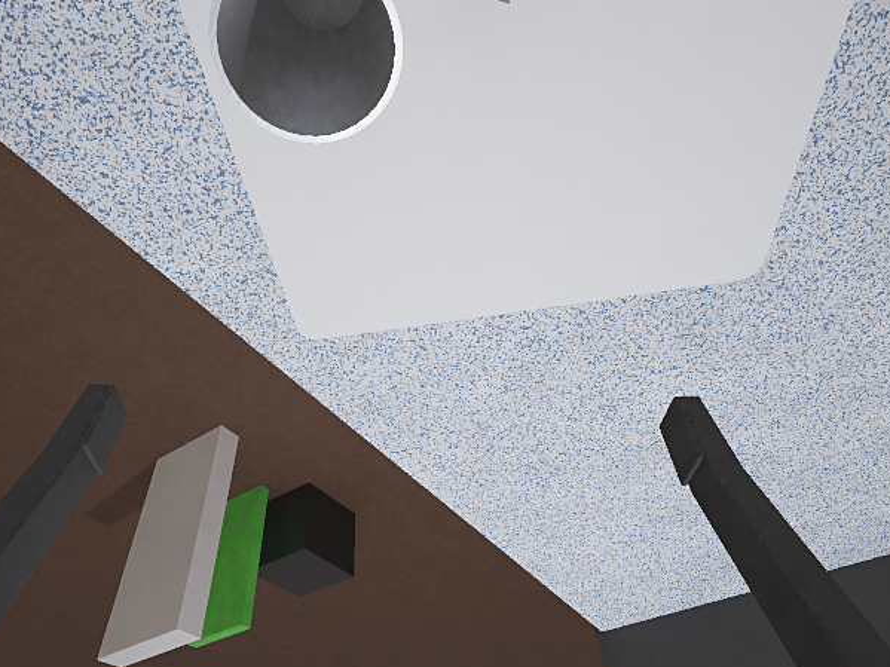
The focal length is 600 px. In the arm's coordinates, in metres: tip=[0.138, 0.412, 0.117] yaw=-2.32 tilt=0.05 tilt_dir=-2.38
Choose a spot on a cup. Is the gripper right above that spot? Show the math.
Cup: pixel (308, 63)
Where the gripper would land: (377, 52)
Offset right in the picture ≈ -0.035 m
Offset up in the picture ≈ -0.015 m
Picture right, in the arm's axes = (cos(yaw), sin(yaw)) = (cos(-2.32), sin(-2.32)) = (-0.681, -0.732)
Picture up, in the arm's axes = (-sin(yaw), cos(yaw)) = (0.732, -0.681)
Move = offset right × picture right + offset up × picture up = -0.035 × (-0.681, -0.732) + (-0.015) × (0.732, -0.681) = (0.013, 0.036) m
Target = tip + move = (0.138, 0.412) + (0.013, 0.036) = (0.151, 0.448) m
Length of the move = √(0.013² + 0.036²) = 0.038 m
Lined up (within 0.02 m)? 0.038 ≥ 0.02, so no
